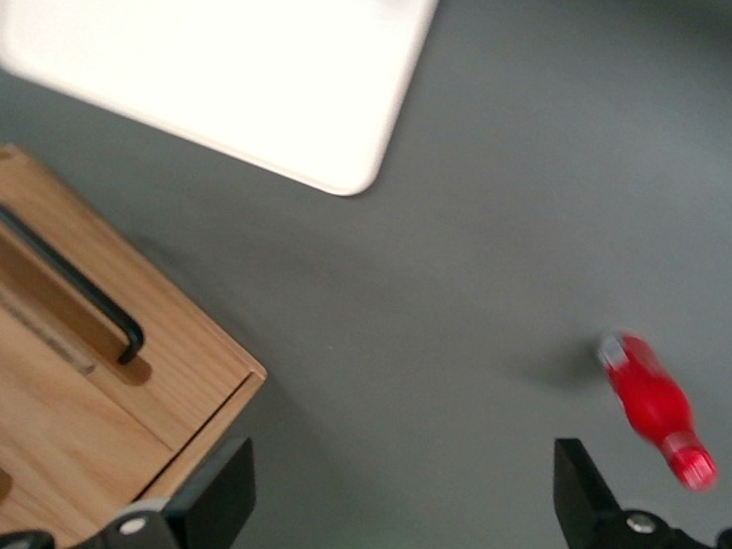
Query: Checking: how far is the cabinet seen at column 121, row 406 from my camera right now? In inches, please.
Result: 15.6 in
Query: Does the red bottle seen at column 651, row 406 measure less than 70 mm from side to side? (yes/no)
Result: Yes
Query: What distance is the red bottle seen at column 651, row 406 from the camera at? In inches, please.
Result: 15.9 in
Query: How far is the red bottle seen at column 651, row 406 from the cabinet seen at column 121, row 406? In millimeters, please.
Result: 419 mm
